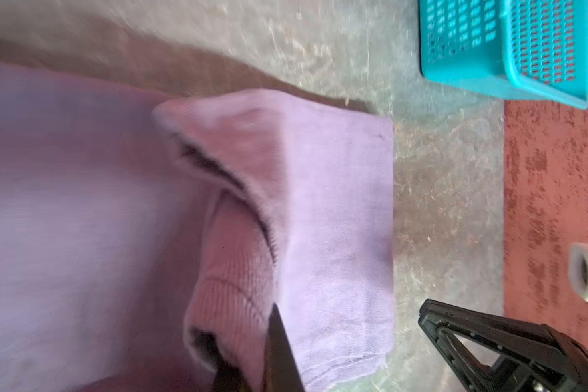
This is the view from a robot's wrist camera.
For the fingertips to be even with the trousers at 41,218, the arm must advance 62 millimeters.
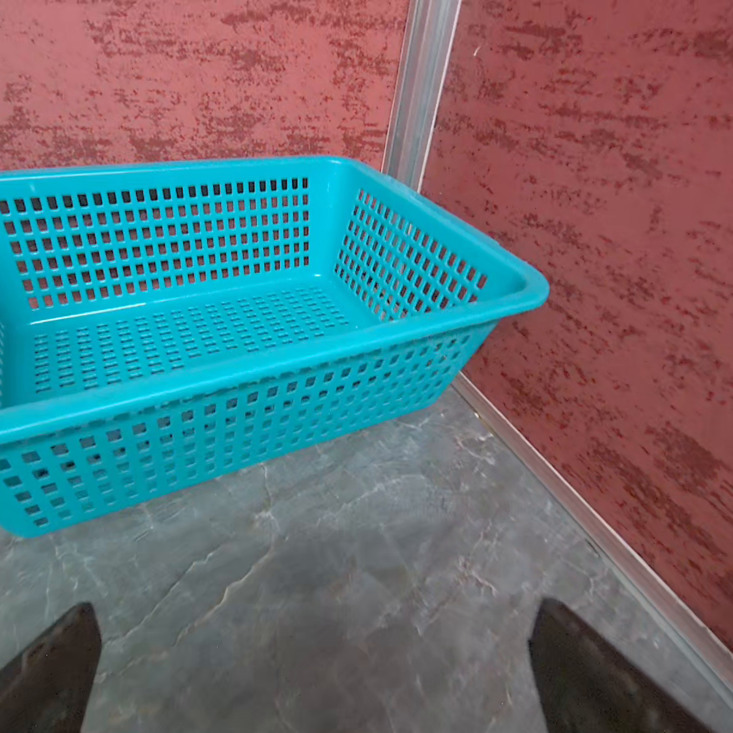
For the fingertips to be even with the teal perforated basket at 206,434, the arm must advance 124 millimeters.
